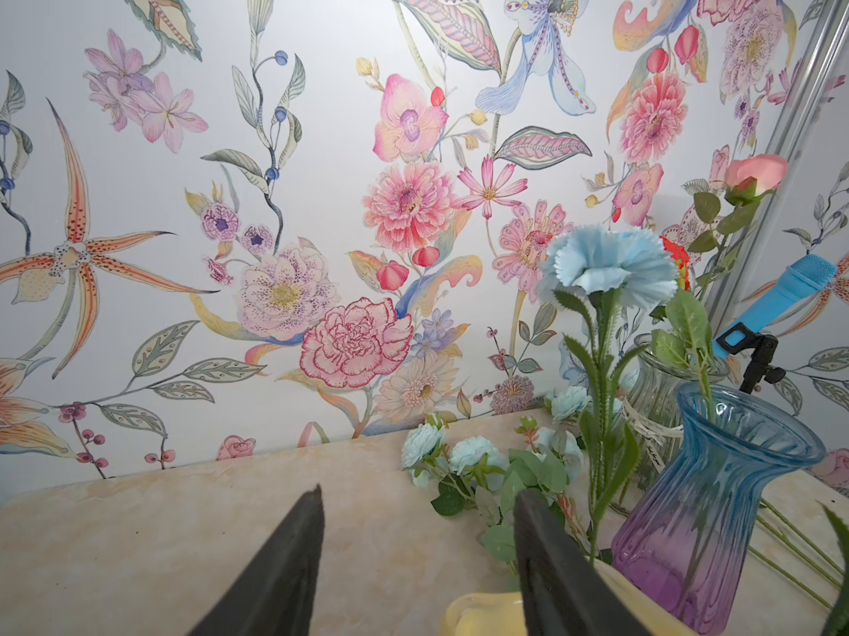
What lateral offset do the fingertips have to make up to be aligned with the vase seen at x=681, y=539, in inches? About 9.7 inches right.
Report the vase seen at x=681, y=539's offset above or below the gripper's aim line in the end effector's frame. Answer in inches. Shift 9.6 inches down.
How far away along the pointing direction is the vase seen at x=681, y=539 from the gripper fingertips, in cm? Roughly 14.5 centimeters.
